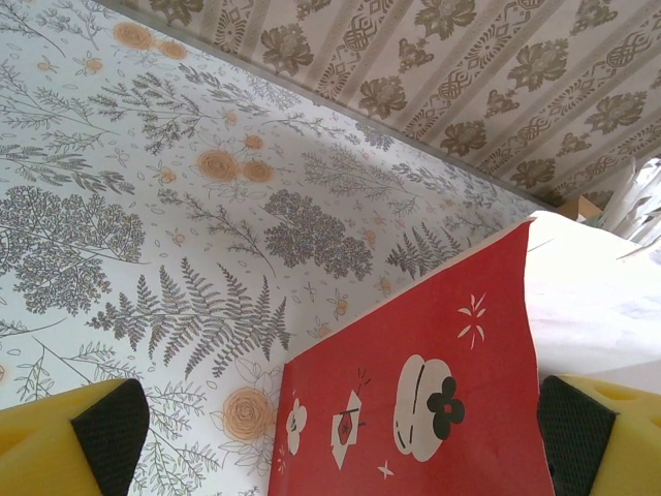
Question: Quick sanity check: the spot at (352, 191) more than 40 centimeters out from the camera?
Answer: Yes

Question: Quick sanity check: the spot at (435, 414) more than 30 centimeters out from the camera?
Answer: No

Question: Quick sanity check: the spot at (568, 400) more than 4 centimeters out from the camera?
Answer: Yes

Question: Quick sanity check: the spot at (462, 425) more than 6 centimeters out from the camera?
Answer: Yes

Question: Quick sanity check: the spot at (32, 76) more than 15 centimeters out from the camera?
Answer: Yes

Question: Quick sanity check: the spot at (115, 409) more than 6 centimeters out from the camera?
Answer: Yes

